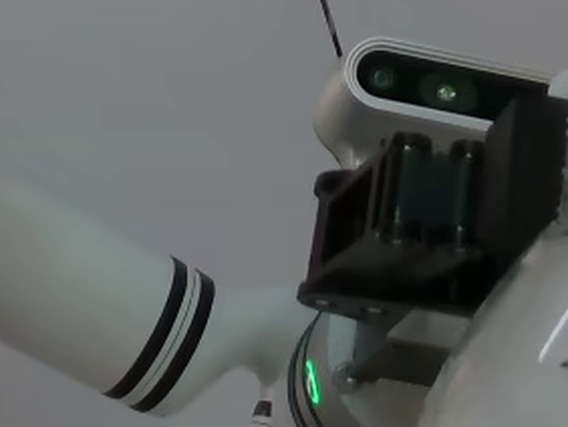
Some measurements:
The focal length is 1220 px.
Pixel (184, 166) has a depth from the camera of 80.3 centimeters.
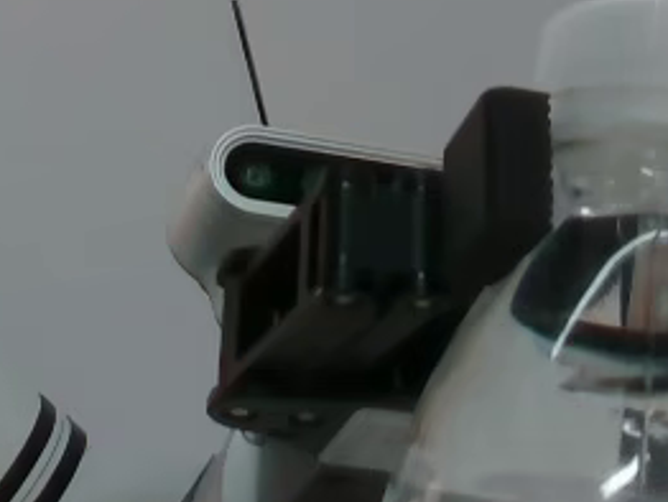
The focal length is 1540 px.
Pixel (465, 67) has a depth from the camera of 81.7 centimeters.
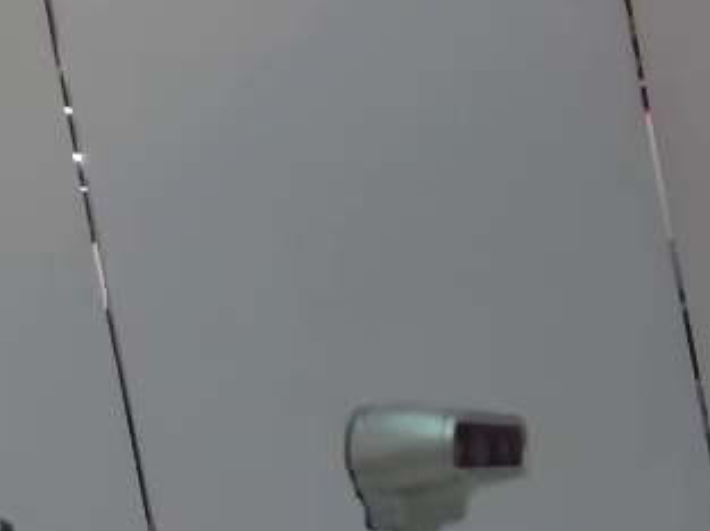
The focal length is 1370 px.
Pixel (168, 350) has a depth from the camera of 89.5 centimeters.
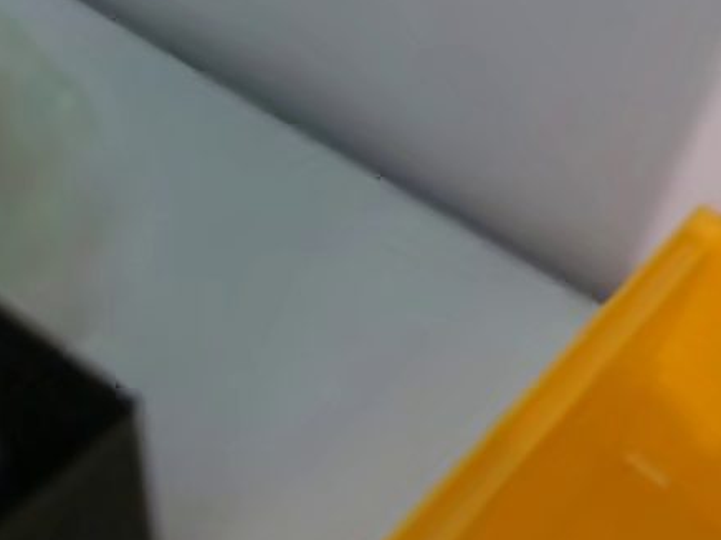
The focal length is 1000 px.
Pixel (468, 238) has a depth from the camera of 44.0 centimeters.
